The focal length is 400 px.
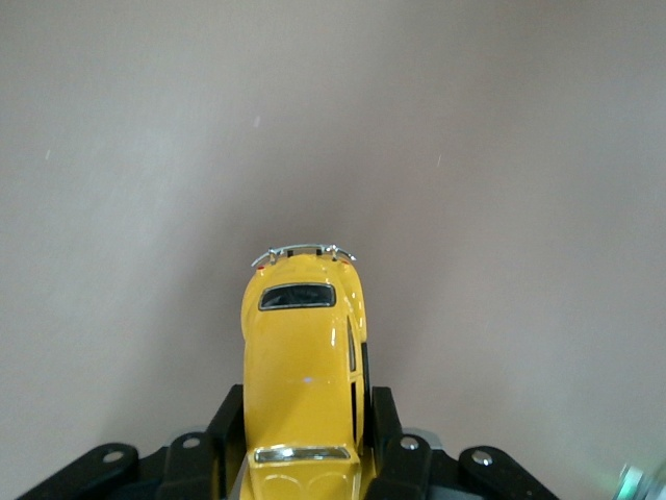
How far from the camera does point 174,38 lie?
31.0 centimetres

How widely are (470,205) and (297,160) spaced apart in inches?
7.26

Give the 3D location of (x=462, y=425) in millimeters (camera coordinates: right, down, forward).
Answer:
(138, 187, 438)

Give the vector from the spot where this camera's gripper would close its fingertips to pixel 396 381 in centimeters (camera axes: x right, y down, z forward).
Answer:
(7.2, 6.6, 24.2)

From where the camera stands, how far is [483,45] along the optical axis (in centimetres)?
39.5

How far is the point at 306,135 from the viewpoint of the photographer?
35.1 cm

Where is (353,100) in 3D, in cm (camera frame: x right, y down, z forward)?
(1.5, -13.8, 36.1)

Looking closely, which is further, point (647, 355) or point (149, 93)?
point (647, 355)

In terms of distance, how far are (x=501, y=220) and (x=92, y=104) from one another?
0.385m

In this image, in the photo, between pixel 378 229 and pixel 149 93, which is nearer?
pixel 149 93

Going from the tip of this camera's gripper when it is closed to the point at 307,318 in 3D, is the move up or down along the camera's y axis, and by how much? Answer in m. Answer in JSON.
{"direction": "up", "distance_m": 0.040}

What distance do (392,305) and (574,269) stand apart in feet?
0.770

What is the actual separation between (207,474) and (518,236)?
0.411 m

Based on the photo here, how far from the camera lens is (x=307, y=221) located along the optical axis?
35.9cm

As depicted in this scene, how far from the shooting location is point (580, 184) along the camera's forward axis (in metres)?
0.454

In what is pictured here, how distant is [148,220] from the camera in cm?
31.8

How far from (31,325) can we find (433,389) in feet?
1.190

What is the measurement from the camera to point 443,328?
41.7 cm

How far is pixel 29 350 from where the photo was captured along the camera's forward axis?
0.302 m

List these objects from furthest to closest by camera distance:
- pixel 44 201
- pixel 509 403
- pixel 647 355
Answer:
pixel 647 355, pixel 509 403, pixel 44 201

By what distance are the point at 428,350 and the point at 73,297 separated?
32.2 cm

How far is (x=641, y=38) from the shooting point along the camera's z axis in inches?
18.01

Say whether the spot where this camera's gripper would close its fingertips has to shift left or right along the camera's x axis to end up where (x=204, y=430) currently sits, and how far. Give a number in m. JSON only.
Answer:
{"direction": "left", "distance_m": 0.031}

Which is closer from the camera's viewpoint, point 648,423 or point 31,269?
point 31,269

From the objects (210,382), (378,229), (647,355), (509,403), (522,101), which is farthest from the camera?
(647,355)

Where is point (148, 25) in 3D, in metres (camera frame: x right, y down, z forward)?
(-0.143, -0.174, 0.304)

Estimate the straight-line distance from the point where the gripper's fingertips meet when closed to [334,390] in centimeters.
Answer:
3.5
